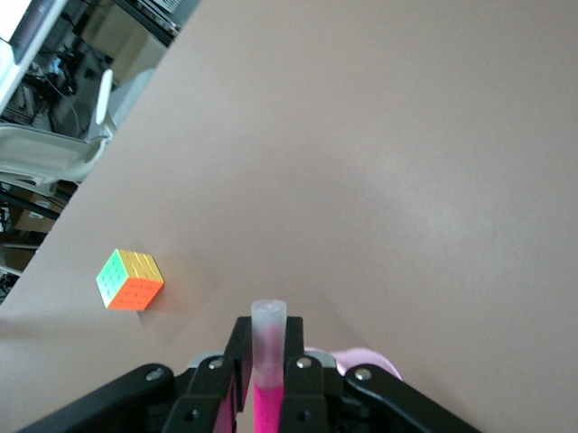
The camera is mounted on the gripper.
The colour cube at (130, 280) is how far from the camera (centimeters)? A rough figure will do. 47
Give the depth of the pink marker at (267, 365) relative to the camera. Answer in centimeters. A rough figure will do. 15
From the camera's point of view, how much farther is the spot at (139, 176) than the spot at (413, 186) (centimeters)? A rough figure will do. 29
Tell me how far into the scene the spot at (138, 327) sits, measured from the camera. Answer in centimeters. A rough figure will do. 52
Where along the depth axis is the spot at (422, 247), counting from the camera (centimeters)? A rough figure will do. 32
